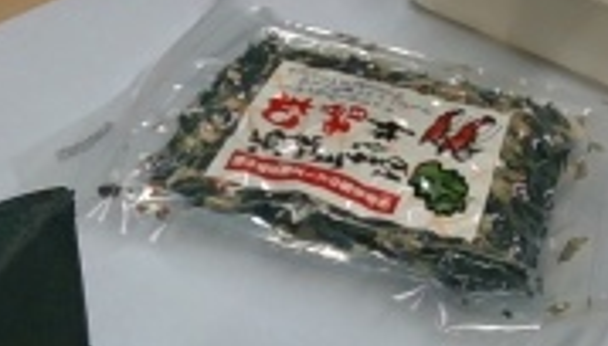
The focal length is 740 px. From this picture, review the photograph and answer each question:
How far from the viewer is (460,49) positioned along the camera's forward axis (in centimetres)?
43.9

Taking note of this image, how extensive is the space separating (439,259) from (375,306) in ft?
0.104

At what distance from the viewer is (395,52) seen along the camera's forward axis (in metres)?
0.409

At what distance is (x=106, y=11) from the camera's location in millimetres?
458

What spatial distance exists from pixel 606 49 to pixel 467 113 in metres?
0.090

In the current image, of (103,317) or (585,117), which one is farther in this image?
(585,117)

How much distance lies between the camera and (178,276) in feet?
0.976

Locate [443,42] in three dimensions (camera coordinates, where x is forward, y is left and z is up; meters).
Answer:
(0.445, -0.082, 0.076)

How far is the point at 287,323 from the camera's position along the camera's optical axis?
282 millimetres

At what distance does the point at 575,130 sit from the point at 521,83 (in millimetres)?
40

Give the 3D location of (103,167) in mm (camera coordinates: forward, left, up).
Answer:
(329, 88, 2)

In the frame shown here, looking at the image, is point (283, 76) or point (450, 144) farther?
point (283, 76)

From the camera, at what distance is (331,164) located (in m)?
0.332

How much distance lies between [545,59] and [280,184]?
0.194 m

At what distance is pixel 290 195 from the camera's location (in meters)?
0.311

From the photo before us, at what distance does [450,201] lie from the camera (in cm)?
31.3

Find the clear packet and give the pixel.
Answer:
(358, 164)

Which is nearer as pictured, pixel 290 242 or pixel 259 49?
pixel 290 242
